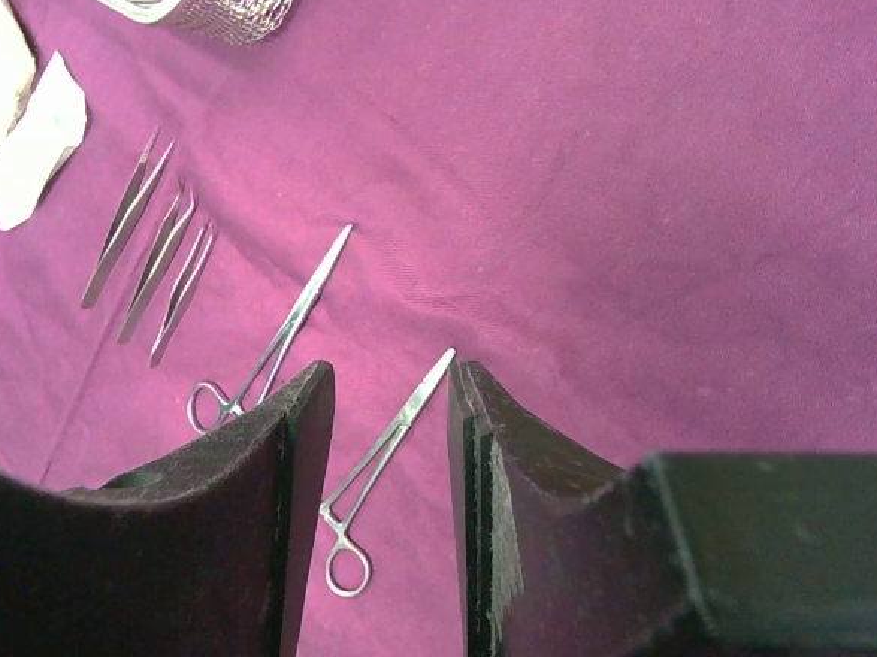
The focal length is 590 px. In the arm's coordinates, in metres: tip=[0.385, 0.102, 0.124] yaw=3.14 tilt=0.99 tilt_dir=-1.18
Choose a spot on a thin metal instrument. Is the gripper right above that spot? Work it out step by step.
Thin metal instrument: at (395, 433)
Going straight down, the gripper lands at: (524, 346)
Error right in the picture ≈ -0.063 m
Error up in the picture ≈ -0.042 m
Picture right, in the arm's axes = (cos(yaw), sin(yaw)) = (cos(3.14), sin(3.14)) = (-1.000, 0.002)
Picture up, in the arm's axes = (-sin(yaw), cos(yaw)) = (-0.002, -1.000)
Move = error right * picture right + error up * picture up = -0.063 * (-1.000, 0.002) + (-0.042) * (-0.002, -1.000) = (0.063, 0.042) m
Target = tip + move = (0.385, 0.102) + (0.063, 0.042) = (0.448, 0.144) m
Distance to move = sqrt(0.063^2 + 0.042^2) = 0.076 m
Lined up (within 0.02 m)? 0.076 >= 0.02, so no
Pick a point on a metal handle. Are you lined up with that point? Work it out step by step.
Metal handle: at (345, 545)
Going straight down, the gripper lands at: (524, 346)
Error right in the picture ≈ -0.093 m
Error up in the picture ≈ -0.102 m
Picture right, in the arm's axes = (cos(yaw), sin(yaw)) = (cos(3.14), sin(3.14)) = (-1.000, 0.002)
Picture up, in the arm's axes = (-sin(yaw), cos(yaw)) = (-0.002, -1.000)
Move = error right * picture right + error up * picture up = -0.093 * (-1.000, 0.002) + (-0.102) * (-0.002, -1.000) = (0.093, 0.102) m
Target = tip + move = (0.385, 0.102) + (0.093, 0.102) = (0.478, 0.204) m
Distance to move = sqrt(0.093^2 + 0.102^2) = 0.138 m
Lined up (within 0.02 m)? 0.138 >= 0.02, so no
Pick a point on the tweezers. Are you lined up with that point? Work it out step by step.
Tweezers: at (132, 205)
Going straight down, the gripper lands at: (524, 346)
Error right in the picture ≈ -0.242 m
Error up in the picture ≈ 0.078 m
Picture right, in the arm's axes = (cos(yaw), sin(yaw)) = (cos(3.14), sin(3.14)) = (-1.000, 0.002)
Picture up, in the arm's axes = (-sin(yaw), cos(yaw)) = (-0.002, -1.000)
Move = error right * picture right + error up * picture up = -0.242 * (-1.000, 0.002) + 0.078 * (-0.002, -1.000) = (0.242, -0.078) m
Target = tip + move = (0.385, 0.102) + (0.242, -0.078) = (0.627, 0.024) m
Distance to move = sqrt(0.242^2 + (-0.078)^2) = 0.254 m
Lined up (within 0.02 m)? 0.254 >= 0.02, so no
